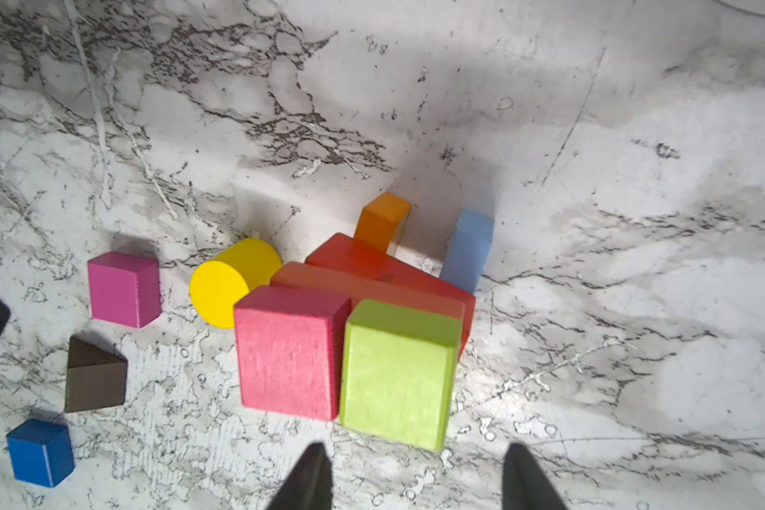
- From the camera's view, which of right or left makes the statement 'the green cube at (403, 343) lies to the ___ of the pink cube at (121, 275)' true?
(a) left (b) right
- b
- If this scene were split into depth-ordered layers for compositing, would the layer for the pink cube at (121, 275) sit below the layer for the green cube at (403, 343)?
(a) no (b) yes
- b
- Suppose the pink cube at (121, 275) was the goal and the gripper had been traveling to the right as the camera sees it. Has it overshot or stopped short?
(a) overshot (b) stopped short
- a
